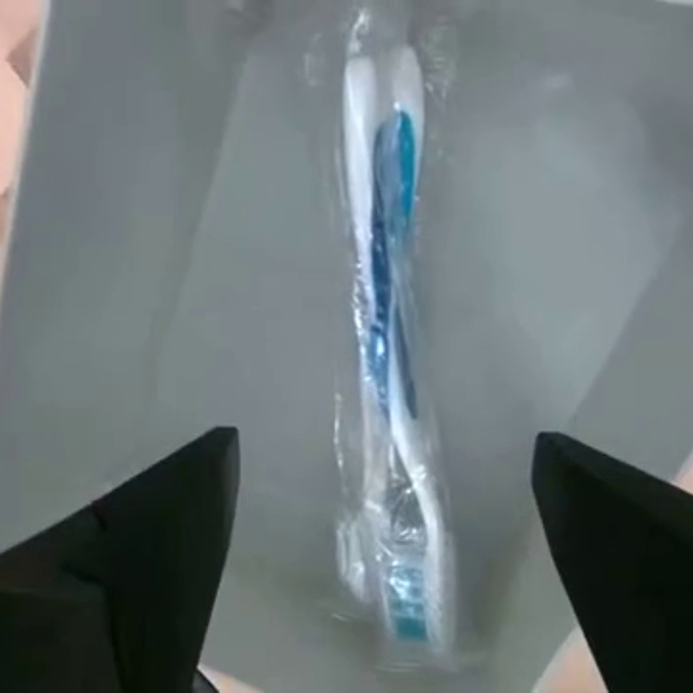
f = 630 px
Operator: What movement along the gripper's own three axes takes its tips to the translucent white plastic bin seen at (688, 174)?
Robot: 0.081 m to the right, then 0.042 m up, then 0.069 m forward
